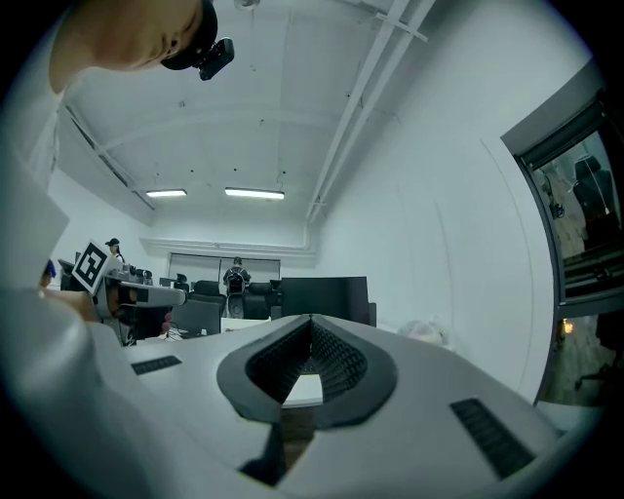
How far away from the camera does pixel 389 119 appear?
119.6cm

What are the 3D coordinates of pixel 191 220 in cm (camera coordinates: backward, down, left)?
(-363.8, -77.2, 356.9)

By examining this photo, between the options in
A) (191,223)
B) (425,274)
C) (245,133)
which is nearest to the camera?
(425,274)

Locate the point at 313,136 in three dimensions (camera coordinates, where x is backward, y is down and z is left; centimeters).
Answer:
(-215.3, -185.4, -2.6)

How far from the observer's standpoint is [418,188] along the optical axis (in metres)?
0.97

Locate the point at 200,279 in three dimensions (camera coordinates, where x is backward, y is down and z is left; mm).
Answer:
(-3728, 968, 3314)

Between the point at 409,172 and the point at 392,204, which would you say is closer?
the point at 409,172

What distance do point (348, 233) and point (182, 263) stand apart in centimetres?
486.7

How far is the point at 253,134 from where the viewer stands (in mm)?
2041

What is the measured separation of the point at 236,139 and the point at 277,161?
86.2 centimetres

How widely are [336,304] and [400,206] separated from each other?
1.02 m

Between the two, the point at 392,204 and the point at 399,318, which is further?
the point at 392,204

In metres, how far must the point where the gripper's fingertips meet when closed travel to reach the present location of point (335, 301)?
0.92

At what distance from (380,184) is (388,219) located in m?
0.43

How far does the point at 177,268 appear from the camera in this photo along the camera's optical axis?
365.6 centimetres

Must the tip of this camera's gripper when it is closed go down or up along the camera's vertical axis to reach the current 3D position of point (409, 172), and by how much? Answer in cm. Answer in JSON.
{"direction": "up", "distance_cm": 68.7}

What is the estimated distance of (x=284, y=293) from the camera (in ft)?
2.98

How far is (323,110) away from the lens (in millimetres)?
1652

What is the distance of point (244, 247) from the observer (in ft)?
11.80

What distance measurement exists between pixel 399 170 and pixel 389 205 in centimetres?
35.2

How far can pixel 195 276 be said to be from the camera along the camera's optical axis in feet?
12.19

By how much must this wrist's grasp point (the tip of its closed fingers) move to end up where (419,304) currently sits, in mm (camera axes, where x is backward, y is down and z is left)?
(-824, 386, -823)

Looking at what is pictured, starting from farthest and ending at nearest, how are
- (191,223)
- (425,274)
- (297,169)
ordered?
(191,223)
(297,169)
(425,274)

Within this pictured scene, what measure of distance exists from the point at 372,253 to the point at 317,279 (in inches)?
37.33

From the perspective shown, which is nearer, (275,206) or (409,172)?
(409,172)

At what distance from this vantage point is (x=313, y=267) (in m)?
4.21

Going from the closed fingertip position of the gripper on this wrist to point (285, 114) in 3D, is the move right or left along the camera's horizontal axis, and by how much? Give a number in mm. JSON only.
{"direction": "left", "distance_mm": 377}
